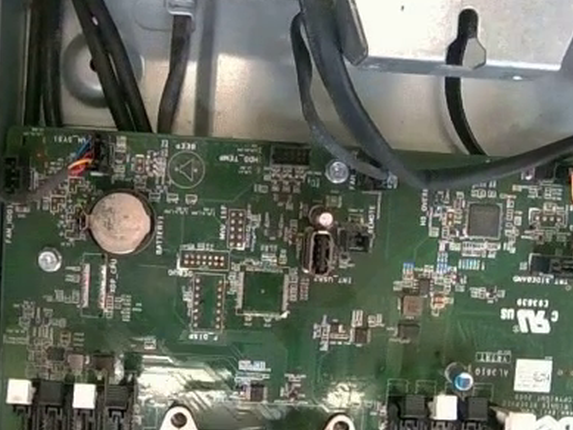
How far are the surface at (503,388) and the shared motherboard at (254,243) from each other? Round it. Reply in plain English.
Estimated: 10 centimetres.
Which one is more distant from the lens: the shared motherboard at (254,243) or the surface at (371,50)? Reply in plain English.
The shared motherboard at (254,243) sits farther back.
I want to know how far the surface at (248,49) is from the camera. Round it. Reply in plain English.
21 centimetres or so.
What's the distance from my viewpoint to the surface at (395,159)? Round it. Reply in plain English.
I'd estimate 17 centimetres.
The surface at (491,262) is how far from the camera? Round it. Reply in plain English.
I'd estimate 21 centimetres.
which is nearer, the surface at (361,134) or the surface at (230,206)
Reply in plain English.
Closer: the surface at (361,134)
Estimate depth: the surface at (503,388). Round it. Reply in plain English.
The surface at (503,388) sits about 21 centimetres away.
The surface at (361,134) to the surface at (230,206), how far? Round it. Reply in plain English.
I'd say 6 centimetres.
